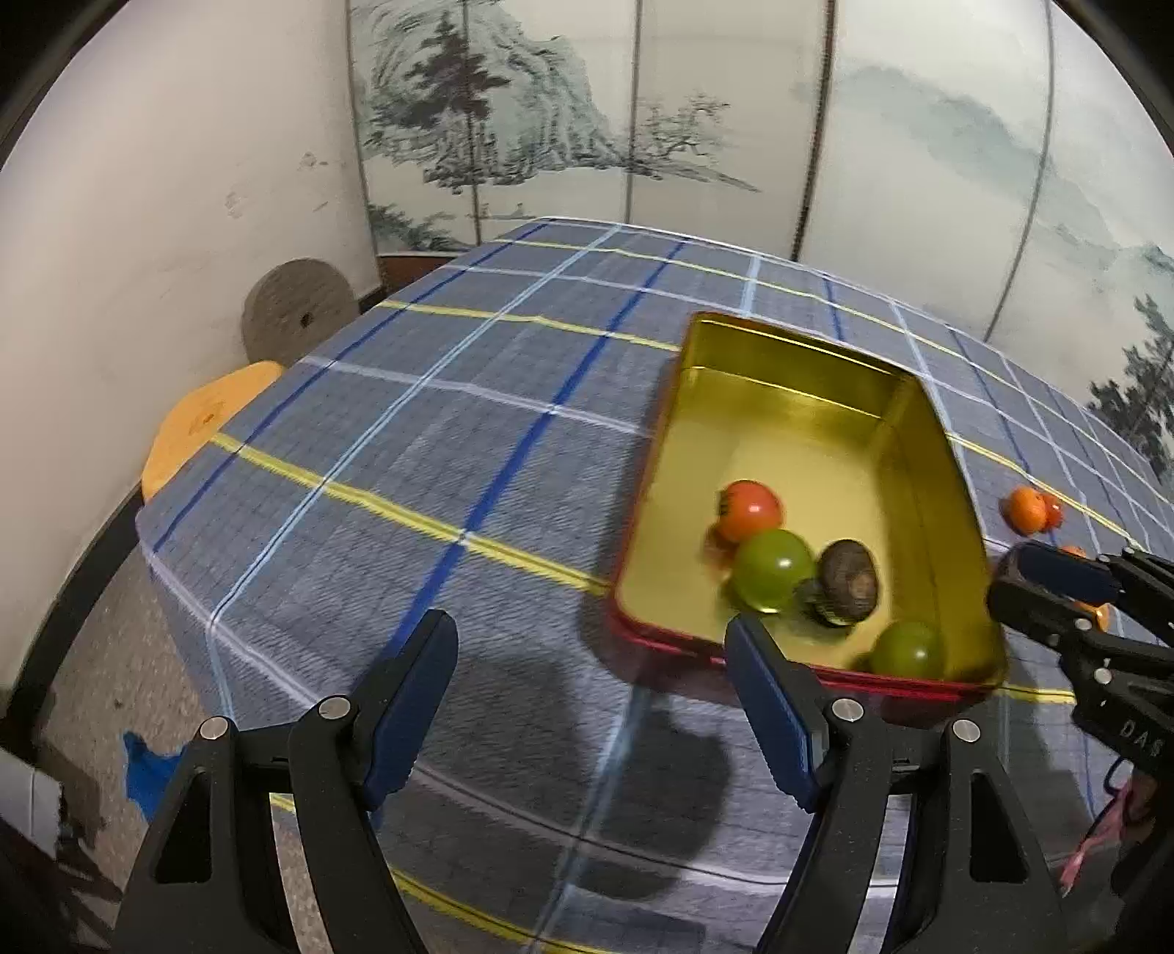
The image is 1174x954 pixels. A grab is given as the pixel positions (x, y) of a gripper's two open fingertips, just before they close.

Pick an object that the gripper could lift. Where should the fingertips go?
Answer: [[812, 525], [835, 676]]

